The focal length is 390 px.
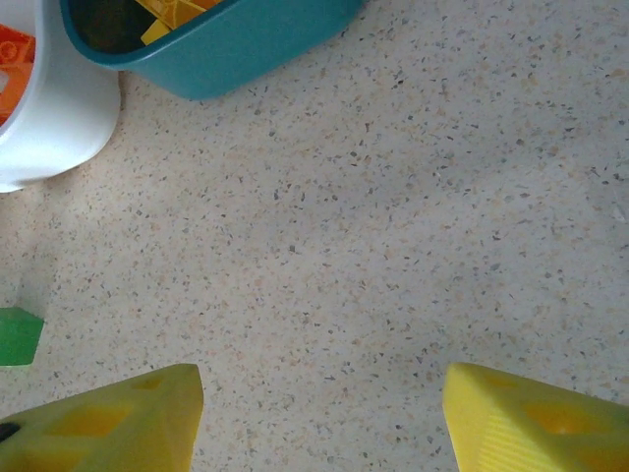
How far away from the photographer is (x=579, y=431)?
67mm

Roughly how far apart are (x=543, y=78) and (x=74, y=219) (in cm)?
29.5

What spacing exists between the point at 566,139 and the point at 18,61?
1.167ft

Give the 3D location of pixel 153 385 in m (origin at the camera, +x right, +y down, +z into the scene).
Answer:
(-0.033, 0.030, 0.078)

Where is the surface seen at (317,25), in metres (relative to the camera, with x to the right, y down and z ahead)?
(0.001, -0.108, 0.191)

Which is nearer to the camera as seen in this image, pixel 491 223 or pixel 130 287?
pixel 491 223

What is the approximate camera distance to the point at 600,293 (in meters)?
0.15

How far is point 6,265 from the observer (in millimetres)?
287

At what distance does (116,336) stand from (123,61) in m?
0.16

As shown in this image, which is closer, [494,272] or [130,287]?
[494,272]

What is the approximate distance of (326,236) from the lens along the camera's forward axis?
200 mm

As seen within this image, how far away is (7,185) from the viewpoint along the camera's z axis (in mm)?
263

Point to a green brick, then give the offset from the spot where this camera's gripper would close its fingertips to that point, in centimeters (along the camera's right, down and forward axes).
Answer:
(18, 336), offset (-20.1, 3.0, 16.2)

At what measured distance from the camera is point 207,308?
220mm

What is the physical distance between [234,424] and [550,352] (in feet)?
0.52

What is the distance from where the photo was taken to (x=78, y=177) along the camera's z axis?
0.890ft

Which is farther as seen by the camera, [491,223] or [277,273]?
[277,273]

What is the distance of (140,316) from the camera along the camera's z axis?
23.7cm
